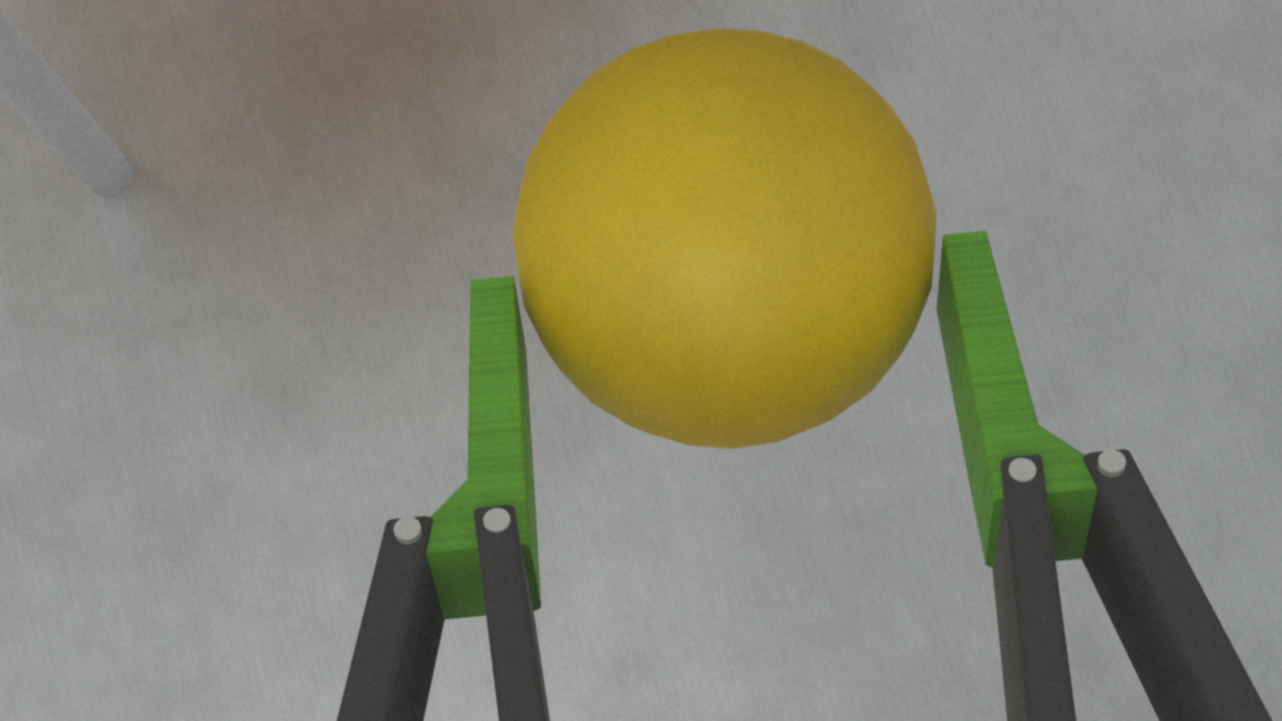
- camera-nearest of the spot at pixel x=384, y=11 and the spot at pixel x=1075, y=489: The spot at pixel x=1075, y=489
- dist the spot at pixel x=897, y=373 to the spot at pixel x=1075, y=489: 93.9 centimeters
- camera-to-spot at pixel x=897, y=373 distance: 131.9 centimeters
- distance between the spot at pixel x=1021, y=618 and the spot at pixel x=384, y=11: 106.0 centimeters
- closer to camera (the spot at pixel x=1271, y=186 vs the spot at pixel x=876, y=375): The spot at pixel x=876, y=375
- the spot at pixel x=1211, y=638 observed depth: 36.4 centimeters
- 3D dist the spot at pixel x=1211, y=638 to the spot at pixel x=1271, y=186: 102.2 centimeters
